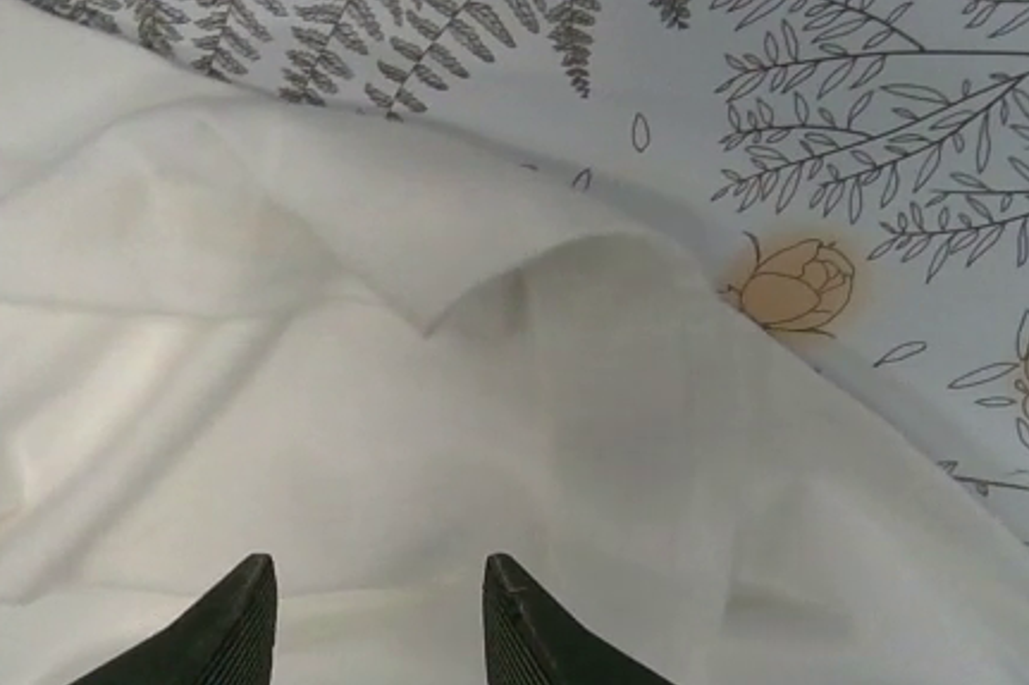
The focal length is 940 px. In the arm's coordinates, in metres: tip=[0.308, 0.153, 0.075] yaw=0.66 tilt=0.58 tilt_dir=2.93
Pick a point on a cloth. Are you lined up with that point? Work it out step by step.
Cloth: at (27, 352)
Spot straight below the gripper: (497, 426)
Offset right in the picture ≈ -0.123 m
Offset up in the picture ≈ 0.003 m
Picture right, in the arm's axes = (cos(yaw), sin(yaw)) = (cos(0.66), sin(0.66)) = (0.790, 0.613)
Picture up, in the arm's axes = (-sin(yaw), cos(yaw)) = (-0.613, 0.790)
Move = offset right · picture right + offset up · picture up = -0.123 · (0.790, 0.613) + 0.003 · (-0.613, 0.790) = (-0.099, -0.073) m
Goal = tip + move = (0.308, 0.153) + (-0.099, -0.073) = (0.209, 0.080) m
Distance to move = √((-0.099)² + (-0.073)²) = 0.123 m
Lined up (within 0.02 m)? 0.123 ≥ 0.02, so no
